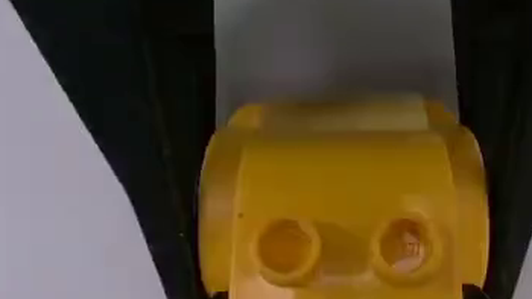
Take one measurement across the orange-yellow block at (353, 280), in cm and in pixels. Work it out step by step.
Physical span ~ 4.4 cm
Opposite edges: (202, 280), (482, 280)
Apparent span = 482 - 202 = 280 px
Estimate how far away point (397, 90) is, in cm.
15.5
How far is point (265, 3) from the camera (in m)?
0.166
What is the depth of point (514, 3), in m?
0.095
